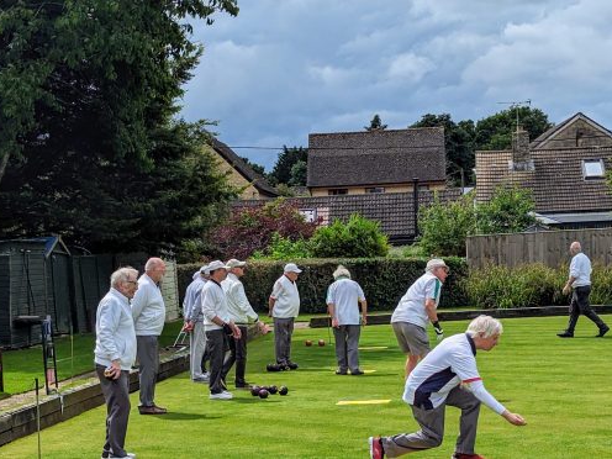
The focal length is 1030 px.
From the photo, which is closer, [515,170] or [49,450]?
[49,450]

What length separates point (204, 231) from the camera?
31806mm

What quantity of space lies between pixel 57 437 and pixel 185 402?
8.82ft

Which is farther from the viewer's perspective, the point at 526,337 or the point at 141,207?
the point at 141,207

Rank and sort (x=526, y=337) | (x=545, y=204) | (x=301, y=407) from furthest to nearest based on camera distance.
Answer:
(x=545, y=204) > (x=526, y=337) > (x=301, y=407)

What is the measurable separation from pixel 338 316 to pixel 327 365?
2149 mm

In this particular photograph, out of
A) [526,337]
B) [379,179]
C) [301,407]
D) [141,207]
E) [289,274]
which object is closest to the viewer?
[301,407]

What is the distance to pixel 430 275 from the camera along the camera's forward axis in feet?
46.2

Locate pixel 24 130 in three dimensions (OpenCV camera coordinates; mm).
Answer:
(-6467, -2278, 23563)

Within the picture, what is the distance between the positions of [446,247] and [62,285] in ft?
59.6

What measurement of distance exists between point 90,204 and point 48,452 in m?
17.7

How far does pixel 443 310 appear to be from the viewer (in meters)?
32.4

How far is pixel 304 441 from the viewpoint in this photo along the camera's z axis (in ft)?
35.8

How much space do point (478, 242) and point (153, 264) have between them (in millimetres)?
23080

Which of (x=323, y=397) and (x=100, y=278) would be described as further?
(x=100, y=278)

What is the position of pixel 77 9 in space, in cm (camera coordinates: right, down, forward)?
(-501, -482, 2251)

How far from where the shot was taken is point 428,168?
3056 inches

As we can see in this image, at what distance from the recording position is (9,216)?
28847 millimetres

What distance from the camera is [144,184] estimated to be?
96.7 ft

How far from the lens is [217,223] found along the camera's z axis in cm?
4260

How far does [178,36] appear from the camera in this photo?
27.4 meters

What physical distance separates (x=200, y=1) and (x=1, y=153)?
281 inches

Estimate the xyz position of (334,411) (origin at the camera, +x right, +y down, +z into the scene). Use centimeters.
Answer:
(36, 228, 1289)
